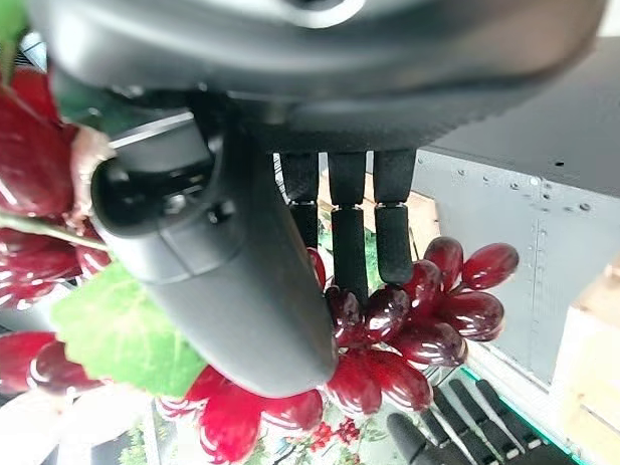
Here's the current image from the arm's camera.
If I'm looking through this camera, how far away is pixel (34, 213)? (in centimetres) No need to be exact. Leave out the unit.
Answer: 10
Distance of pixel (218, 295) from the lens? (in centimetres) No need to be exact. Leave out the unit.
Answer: 7
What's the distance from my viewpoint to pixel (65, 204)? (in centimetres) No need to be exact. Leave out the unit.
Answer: 10
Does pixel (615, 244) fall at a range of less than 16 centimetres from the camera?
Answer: no
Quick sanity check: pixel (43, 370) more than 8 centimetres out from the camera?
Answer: yes
